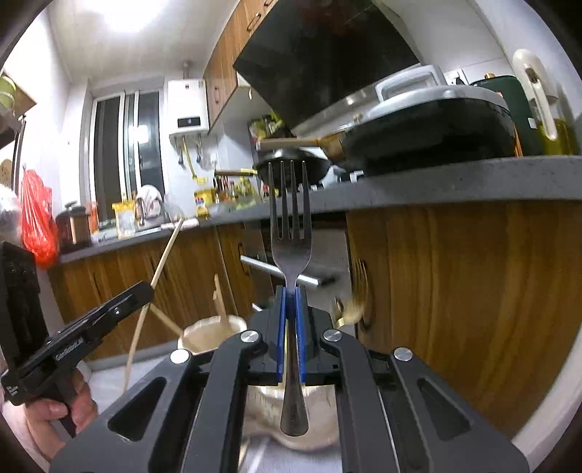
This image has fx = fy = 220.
> What's the z-distance of the surface at column 253, row 124 from the camera?
143.4 centimetres.
> Depth to the surface at column 170, row 343, please.
Maybe 116.8 centimetres.
> The surface at column 383, row 170 vs the surface at column 355, row 231, which is nearer the lens?
Should be the surface at column 383, row 170.
> Tell me which of the surface at column 286, row 97 and the surface at column 354, row 182 sits nearer to the lens.
I'd say the surface at column 354, row 182.
> Distance of the surface at column 307, row 378 from the lens?
I'd estimate 6.6 centimetres.
> how far away is the surface at column 354, row 182 from the surface at column 307, row 378
The distance is about 31.4 centimetres.
